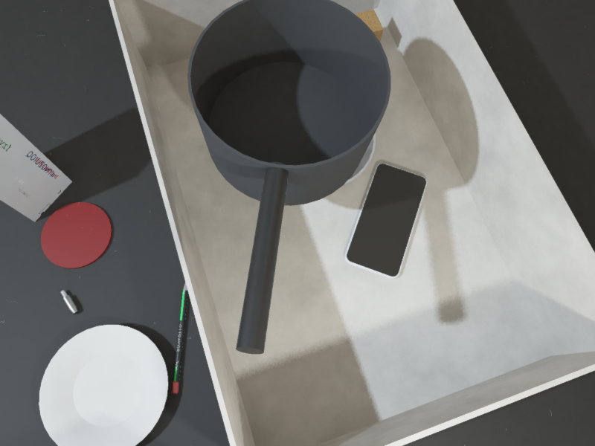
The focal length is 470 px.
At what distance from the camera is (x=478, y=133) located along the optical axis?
61.3 cm

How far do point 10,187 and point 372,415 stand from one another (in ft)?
1.728

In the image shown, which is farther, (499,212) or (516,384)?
(499,212)

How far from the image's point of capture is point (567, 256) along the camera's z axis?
1.700 feet

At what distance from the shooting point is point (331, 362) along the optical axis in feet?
1.982

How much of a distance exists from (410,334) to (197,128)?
0.423m

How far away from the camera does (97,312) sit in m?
0.622

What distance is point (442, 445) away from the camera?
0.578 metres

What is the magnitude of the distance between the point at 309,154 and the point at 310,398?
0.986ft

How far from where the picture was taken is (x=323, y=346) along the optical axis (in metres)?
0.611

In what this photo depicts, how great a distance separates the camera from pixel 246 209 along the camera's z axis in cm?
66.9

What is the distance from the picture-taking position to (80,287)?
24.91 inches

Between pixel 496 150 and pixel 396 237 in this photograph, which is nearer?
pixel 496 150

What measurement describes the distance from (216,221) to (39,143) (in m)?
0.293

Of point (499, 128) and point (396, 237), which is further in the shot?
point (396, 237)

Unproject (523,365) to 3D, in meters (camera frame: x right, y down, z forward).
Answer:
(0.289, 0.182, 0.607)

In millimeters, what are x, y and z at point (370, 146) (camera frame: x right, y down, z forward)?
(102, -109, 669)
